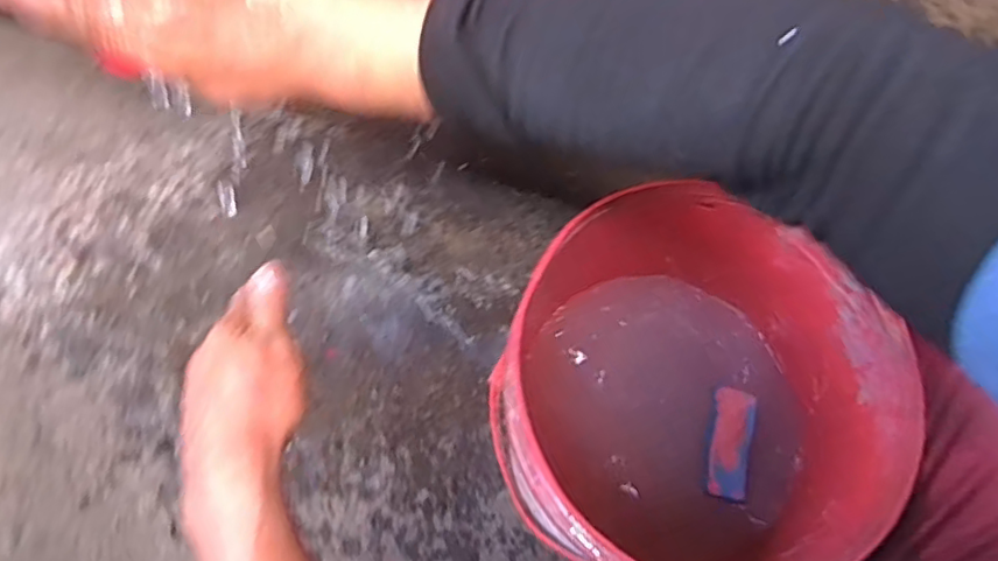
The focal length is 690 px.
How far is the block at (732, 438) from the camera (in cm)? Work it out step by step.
Edge pixels: (737, 388), (724, 500)
Actual span ≈ 10.7 cm
Span in pixels = √((737 - 724)² + (500 - 388)²) = 113 px
Distance = focal length × actual span / span in pixels = 690 × 10.7 / 113 = 65.3 cm
